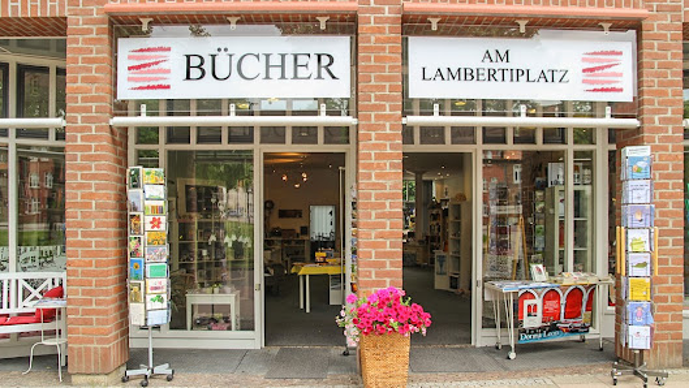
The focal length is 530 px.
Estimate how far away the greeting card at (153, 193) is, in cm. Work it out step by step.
Edges: (143, 192), (165, 192)
Physical size ~ 21.6 cm
Apparent size = 165 - 143 = 22 px
Distance from the camera = focal length * physical size / apparent size = 530 * 21.6 / 22 = 520.4 cm
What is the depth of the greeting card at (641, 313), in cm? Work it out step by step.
Edges: (627, 313), (652, 313)
Physical size ~ 24.9 cm
Apparent size = 652 - 627 = 25 px
Distance from the camera = focal length * physical size / apparent size = 530 * 24.9 / 25 = 527.9 cm
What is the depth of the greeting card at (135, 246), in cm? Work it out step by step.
Edges: (136, 235), (136, 257)
Physical size ~ 21.9 cm
Apparent size = 257 - 235 = 22 px
Distance from the camera = focal length * physical size / apparent size = 530 * 21.9 / 22 = 527.6 cm
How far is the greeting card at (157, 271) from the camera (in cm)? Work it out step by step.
Edges: (146, 270), (168, 270)
Physical size ~ 22.0 cm
Apparent size = 168 - 146 = 22 px
Distance from the camera = focal length * physical size / apparent size = 530 * 22.0 / 22 = 530.0 cm
